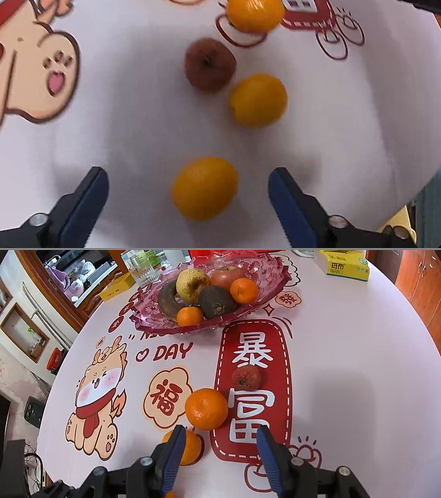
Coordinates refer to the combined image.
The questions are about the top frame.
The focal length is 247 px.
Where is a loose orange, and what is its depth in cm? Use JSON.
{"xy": [205, 193], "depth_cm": 11.1}
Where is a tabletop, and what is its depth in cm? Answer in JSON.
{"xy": [115, 75], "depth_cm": 15.0}
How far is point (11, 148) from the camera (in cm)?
12.5
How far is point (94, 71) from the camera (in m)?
0.148
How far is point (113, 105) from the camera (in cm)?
14.4
